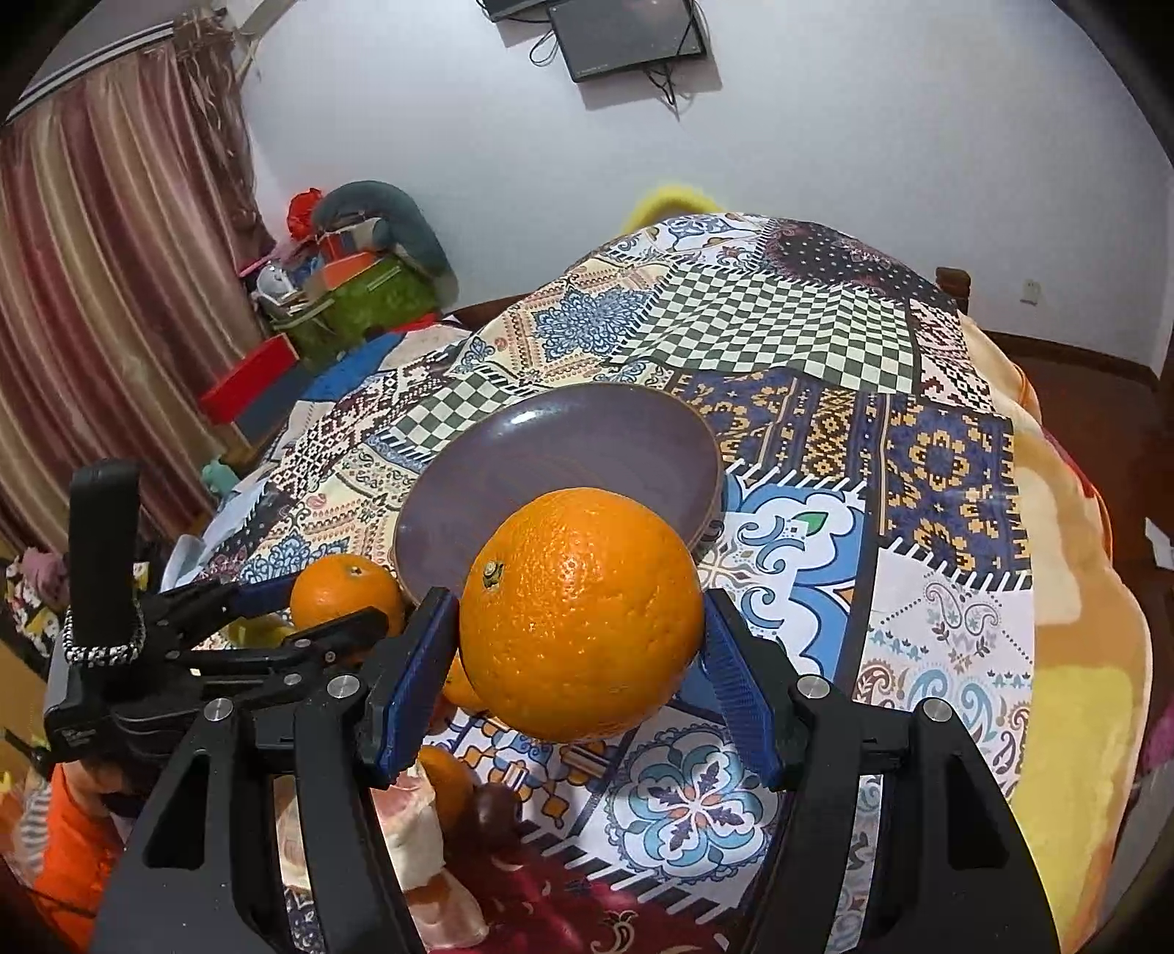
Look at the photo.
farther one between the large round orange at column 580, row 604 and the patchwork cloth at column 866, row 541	the patchwork cloth
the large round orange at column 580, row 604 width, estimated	5.7 cm
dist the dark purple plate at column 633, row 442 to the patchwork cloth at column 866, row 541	14.8 cm
